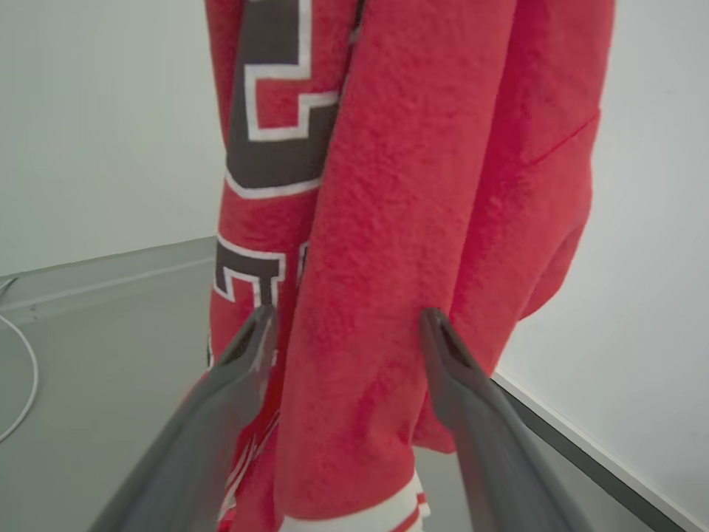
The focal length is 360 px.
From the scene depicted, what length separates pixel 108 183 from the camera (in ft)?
1.776

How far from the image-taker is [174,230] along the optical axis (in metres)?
0.721

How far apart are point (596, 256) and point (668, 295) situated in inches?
4.56

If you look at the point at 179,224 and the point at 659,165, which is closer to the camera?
the point at 659,165

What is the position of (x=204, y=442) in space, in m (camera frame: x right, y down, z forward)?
(-0.028, 0.033, 0.065)

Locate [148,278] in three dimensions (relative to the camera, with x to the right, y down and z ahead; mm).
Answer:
(-410, 25, 708)

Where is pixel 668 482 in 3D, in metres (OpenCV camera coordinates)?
(0.540, 0.370, 0.560)

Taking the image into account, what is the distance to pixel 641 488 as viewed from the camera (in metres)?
0.588

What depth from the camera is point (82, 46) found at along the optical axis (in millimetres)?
455

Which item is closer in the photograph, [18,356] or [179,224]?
[18,356]

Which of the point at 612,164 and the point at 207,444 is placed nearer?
the point at 207,444

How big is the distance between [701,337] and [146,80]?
88.8cm

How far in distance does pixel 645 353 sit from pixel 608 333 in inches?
2.38

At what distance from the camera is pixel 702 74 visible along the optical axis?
46.0 cm

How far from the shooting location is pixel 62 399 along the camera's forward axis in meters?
0.384

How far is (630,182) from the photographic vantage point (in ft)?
1.780

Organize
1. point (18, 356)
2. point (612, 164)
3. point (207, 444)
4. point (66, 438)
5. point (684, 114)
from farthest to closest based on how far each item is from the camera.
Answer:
point (612, 164), point (684, 114), point (18, 356), point (66, 438), point (207, 444)

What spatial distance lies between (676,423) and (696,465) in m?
0.077

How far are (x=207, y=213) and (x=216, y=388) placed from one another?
0.747m

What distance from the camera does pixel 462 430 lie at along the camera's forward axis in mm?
74

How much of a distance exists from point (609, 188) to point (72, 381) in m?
0.795

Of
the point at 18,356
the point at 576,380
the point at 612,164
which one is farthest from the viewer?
the point at 576,380

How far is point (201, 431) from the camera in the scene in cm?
6.6
